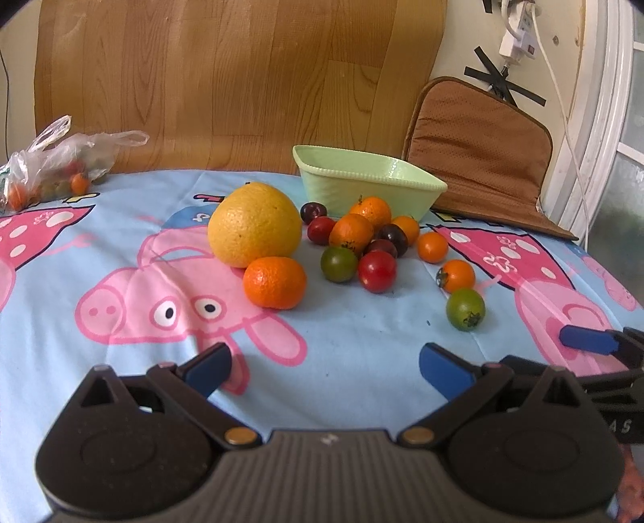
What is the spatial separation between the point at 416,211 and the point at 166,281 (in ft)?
0.88

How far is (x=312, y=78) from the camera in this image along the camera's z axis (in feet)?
1.32

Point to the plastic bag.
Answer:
[60, 160]

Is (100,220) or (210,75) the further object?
(210,75)

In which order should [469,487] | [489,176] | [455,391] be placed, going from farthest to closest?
1. [489,176]
2. [455,391]
3. [469,487]

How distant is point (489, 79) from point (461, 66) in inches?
2.66

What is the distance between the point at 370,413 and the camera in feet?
0.45

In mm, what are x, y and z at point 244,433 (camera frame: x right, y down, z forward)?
(-19, 36, 60)

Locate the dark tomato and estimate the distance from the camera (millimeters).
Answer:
(381,248), 232 millimeters

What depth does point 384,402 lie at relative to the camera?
144 mm

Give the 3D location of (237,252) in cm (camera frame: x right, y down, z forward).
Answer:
(-5.8, -1.5, 18.4)

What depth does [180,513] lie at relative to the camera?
0.110 ft

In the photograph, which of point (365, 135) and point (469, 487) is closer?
point (469, 487)

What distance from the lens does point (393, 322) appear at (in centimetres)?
19.4

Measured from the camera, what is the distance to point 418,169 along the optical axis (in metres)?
0.39

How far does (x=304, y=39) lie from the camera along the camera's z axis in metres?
0.35

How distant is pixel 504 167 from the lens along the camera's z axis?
1.711 feet

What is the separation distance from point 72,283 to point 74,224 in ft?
0.39

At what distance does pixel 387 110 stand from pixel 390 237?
0.33 m
